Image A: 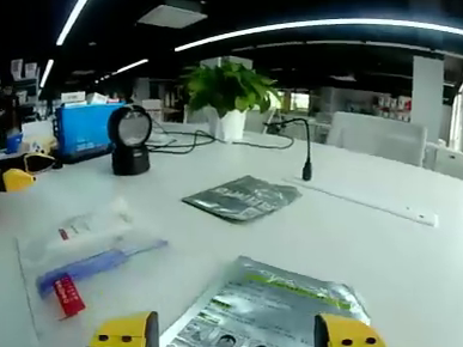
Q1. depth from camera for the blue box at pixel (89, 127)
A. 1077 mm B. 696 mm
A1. B. 696 mm

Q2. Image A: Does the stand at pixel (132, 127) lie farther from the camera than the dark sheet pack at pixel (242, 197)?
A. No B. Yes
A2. B. Yes

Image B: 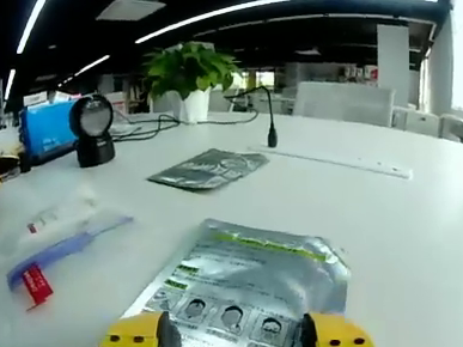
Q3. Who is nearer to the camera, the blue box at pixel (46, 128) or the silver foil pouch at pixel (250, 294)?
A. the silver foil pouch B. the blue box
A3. A. the silver foil pouch

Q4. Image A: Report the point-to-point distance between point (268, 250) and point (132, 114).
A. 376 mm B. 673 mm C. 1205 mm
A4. A. 376 mm

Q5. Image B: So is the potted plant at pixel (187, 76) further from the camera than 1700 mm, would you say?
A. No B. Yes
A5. A. No

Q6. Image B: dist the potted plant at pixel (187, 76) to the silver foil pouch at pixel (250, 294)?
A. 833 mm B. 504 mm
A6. A. 833 mm

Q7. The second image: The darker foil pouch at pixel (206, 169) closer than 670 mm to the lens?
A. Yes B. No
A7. A. Yes

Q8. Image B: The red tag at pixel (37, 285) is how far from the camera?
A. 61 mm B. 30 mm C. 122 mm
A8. C. 122 mm

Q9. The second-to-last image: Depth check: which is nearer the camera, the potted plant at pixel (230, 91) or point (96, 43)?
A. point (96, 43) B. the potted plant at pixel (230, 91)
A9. B. the potted plant at pixel (230, 91)

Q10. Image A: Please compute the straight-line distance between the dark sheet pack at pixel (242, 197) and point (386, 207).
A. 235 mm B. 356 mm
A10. A. 235 mm

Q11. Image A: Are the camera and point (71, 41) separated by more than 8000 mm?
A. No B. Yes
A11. A. No

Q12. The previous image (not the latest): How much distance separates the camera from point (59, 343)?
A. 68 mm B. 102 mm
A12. B. 102 mm

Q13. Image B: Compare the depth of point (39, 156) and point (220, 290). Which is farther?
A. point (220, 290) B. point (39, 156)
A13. B. point (39, 156)

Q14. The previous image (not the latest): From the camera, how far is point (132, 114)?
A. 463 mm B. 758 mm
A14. A. 463 mm

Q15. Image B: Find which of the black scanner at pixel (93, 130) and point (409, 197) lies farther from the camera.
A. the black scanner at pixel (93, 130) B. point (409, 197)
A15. A. the black scanner at pixel (93, 130)

